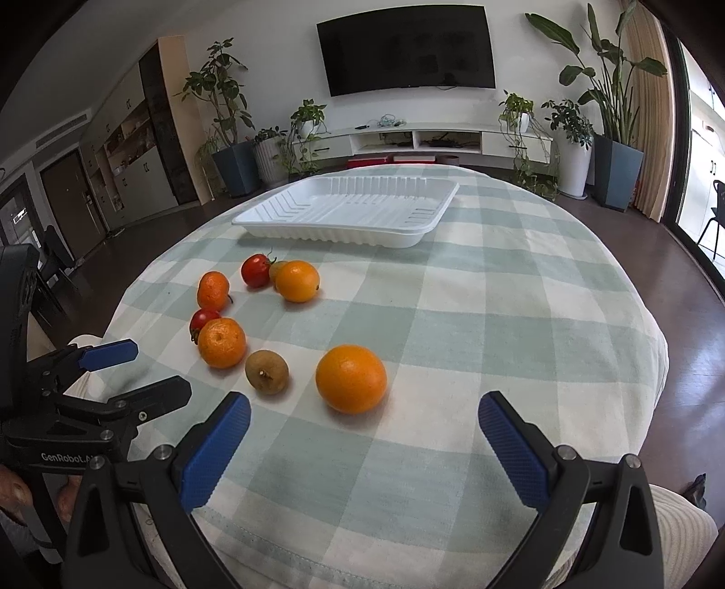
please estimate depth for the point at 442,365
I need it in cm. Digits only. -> 16.7
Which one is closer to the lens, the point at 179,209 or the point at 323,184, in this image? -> point at 323,184
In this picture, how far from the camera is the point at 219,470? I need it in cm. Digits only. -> 7.4
